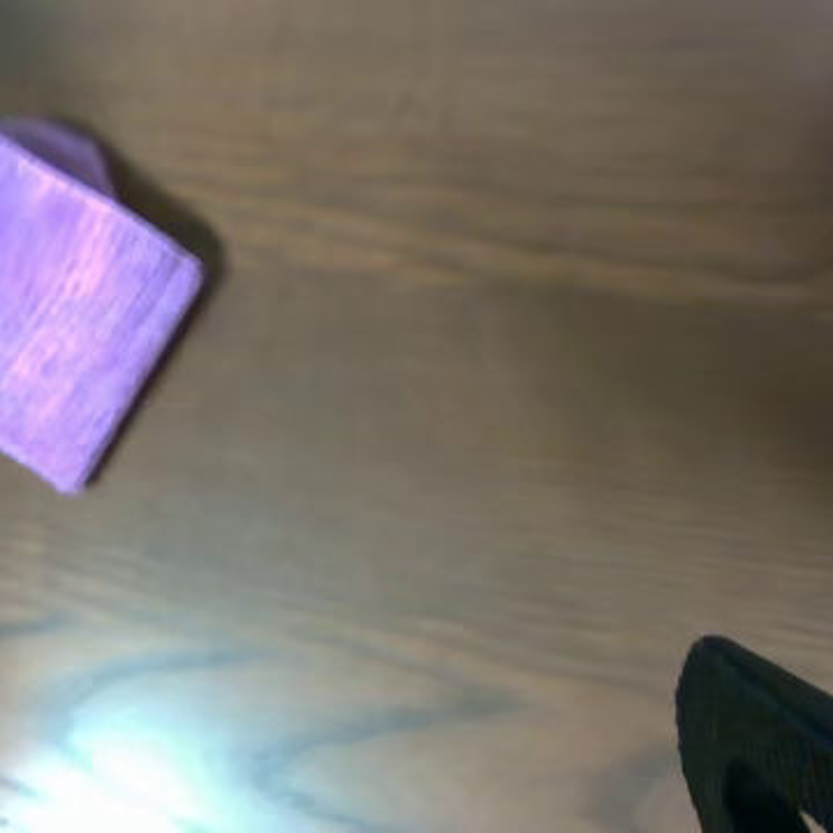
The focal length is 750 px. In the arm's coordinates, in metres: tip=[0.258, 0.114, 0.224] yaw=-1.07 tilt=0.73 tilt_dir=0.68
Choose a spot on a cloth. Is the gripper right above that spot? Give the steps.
Cloth: pixel (28, 290)
Where the gripper would land: (394, 650)
Offset right in the picture ≈ -0.166 m
Offset up in the picture ≈ 0.161 m
Picture right, in the arm's axes = (cos(yaw), sin(yaw)) = (cos(-1.07), sin(-1.07)) = (0.480, -0.877)
Picture up, in the arm's axes = (-sin(yaw), cos(yaw)) = (0.877, 0.480)
Move = offset right × picture right + offset up × picture up = -0.166 × (0.480, -0.877) + 0.161 × (0.877, 0.480) = (0.062, 0.223) m
Target = tip + move = (0.258, 0.114) + (0.062, 0.223) = (0.320, 0.337) m
Distance to move = √(0.062² + 0.223²) = 0.231 m
Lined up (within 0.02 m)? 0.231 ≥ 0.02, so no
